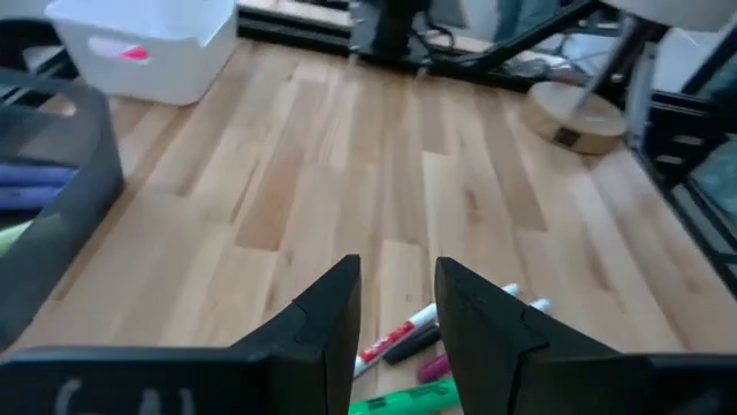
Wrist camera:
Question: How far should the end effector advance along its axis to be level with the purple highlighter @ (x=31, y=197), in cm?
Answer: 17.2 centimeters

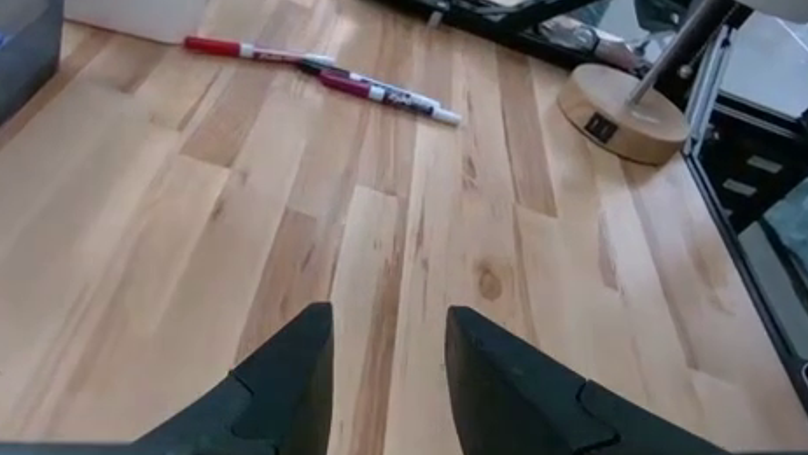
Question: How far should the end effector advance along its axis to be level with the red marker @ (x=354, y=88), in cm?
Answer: 43.3 centimeters

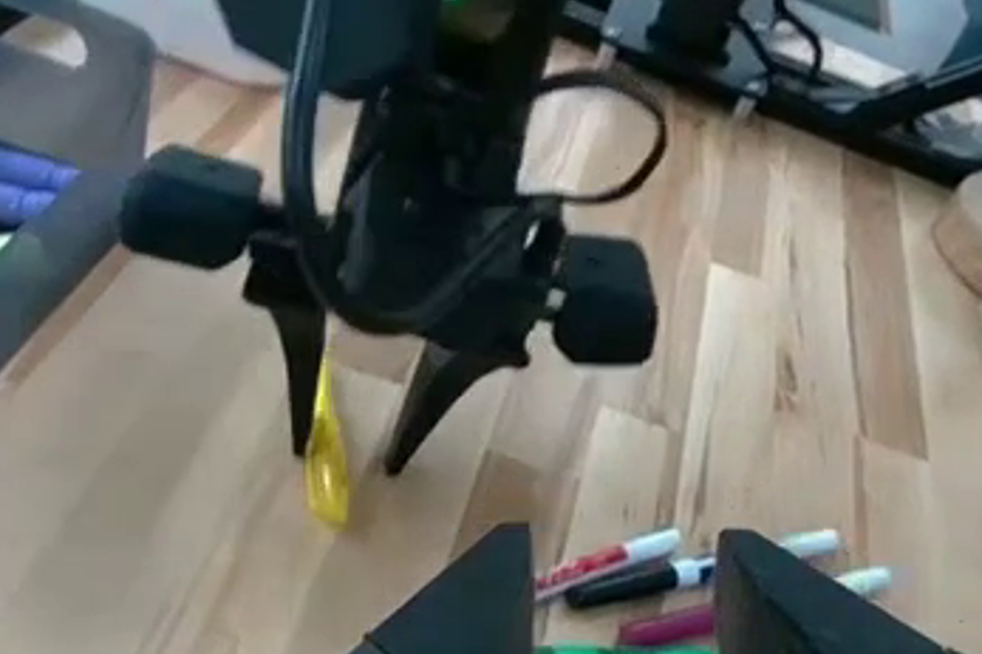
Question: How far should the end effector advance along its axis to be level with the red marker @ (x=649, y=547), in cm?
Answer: 24.2 centimeters

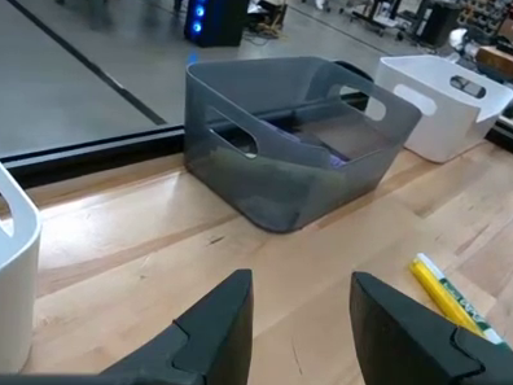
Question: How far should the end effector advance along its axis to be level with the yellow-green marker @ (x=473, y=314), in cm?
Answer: 16.0 centimeters

